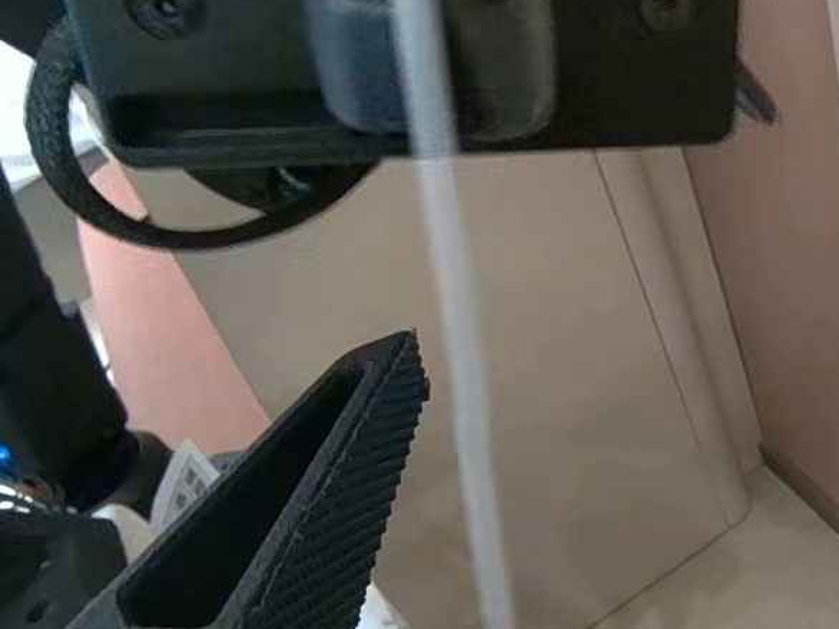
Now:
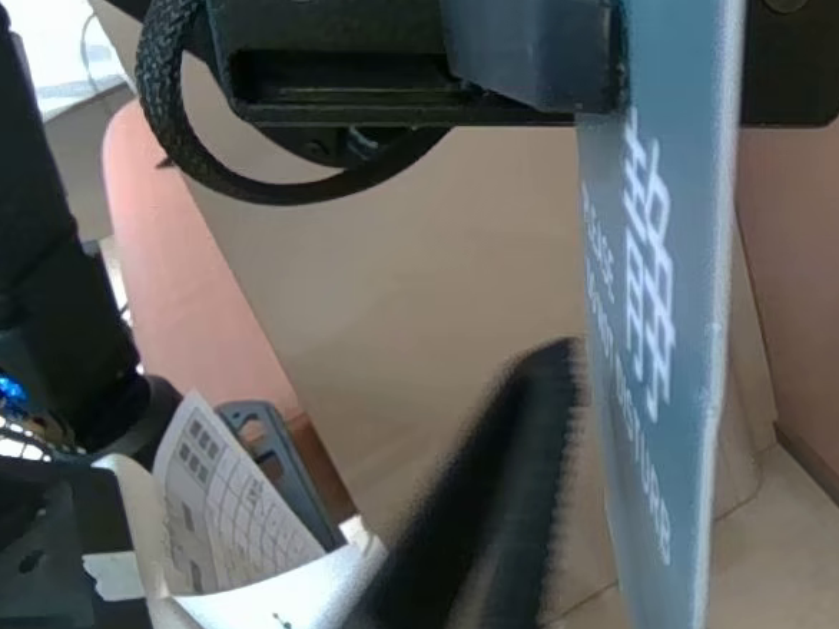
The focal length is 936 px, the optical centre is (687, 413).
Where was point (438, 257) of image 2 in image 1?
[419, 303]
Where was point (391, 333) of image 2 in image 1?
hidden
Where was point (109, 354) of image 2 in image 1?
[96, 413]
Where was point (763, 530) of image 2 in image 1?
[755, 553]
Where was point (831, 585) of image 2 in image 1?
[825, 602]
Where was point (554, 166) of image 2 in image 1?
[528, 208]
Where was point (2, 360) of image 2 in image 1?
out of view
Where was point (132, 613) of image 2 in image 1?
out of view
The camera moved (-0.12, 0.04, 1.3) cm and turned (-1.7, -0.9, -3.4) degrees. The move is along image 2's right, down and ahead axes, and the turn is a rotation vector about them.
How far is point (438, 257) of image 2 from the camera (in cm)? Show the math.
In image 1: (419, 303)
Lens distortion: small
Corrected for the turn = (419, 303) rotated by (1.7, 0.9, 3.4) degrees = (442, 260)
Shift in x = 442 - 438 = 4 px, too small to triangulate
Depth ≈ 72.2 cm
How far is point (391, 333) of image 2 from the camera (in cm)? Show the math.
In image 1: hidden, so can't triangulate
Depth ≈ 73.8 cm
